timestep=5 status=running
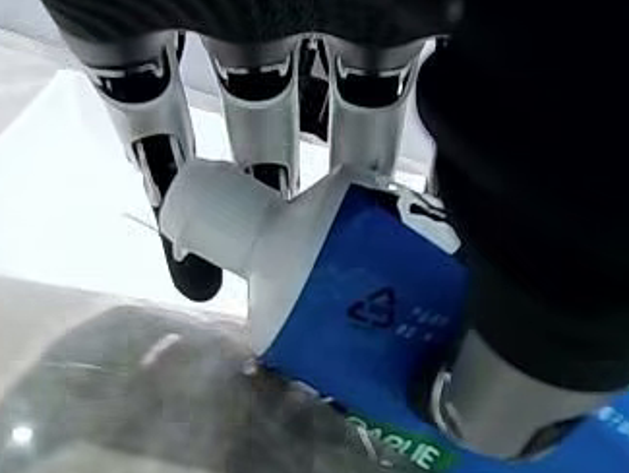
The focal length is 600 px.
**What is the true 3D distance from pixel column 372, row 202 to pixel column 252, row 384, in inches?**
Roughly 2.5 in.

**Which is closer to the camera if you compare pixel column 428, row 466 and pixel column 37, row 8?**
Pixel column 428, row 466.

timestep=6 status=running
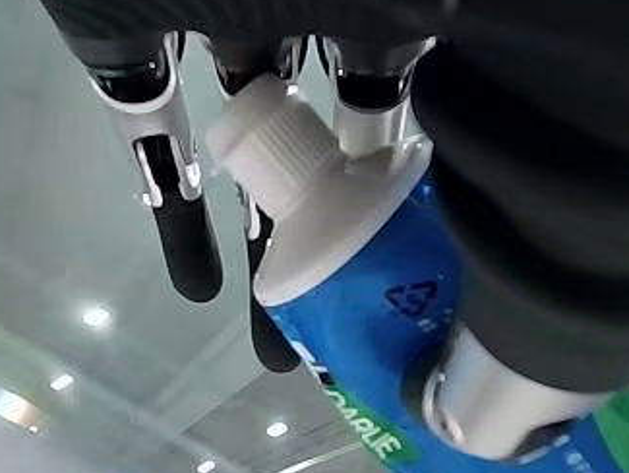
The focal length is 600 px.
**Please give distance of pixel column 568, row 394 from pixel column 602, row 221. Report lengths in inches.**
Roughly 1.6 in.

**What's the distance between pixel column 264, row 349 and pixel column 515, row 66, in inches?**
Roughly 4.7 in.

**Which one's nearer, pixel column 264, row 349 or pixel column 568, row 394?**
Pixel column 568, row 394.

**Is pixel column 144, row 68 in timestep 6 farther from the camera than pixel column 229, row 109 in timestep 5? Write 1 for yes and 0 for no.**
0

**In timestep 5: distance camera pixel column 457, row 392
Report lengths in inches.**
Roughly 3.9 in.

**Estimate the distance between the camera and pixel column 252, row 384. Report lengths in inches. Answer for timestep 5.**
Roughly 6.5 in.

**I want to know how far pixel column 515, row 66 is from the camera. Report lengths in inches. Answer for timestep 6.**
Roughly 2.2 in.

